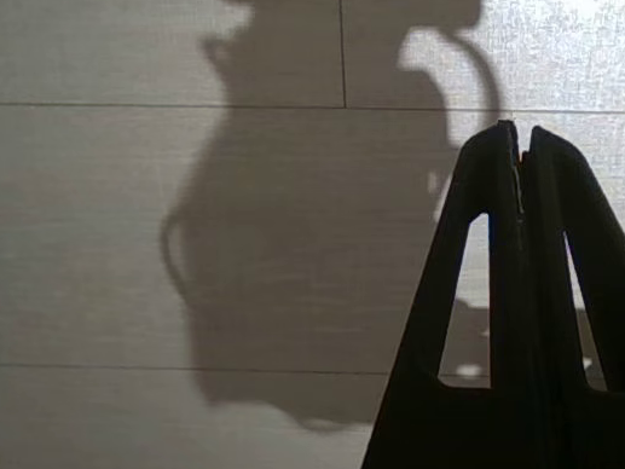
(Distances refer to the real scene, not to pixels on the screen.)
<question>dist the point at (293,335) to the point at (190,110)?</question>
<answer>It's about 16.3 cm.</answer>
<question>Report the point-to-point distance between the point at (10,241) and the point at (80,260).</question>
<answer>About 4.6 cm.</answer>
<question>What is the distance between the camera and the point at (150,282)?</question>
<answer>Estimated at 54.4 cm.</answer>
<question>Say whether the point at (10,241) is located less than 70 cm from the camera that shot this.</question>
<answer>yes</answer>
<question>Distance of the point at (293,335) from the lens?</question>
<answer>54.2 cm, roughly.</answer>
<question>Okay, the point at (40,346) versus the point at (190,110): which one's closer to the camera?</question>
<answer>That's the point at (190,110).</answer>
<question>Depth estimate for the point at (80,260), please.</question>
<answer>Looks like 54.7 cm.</answer>
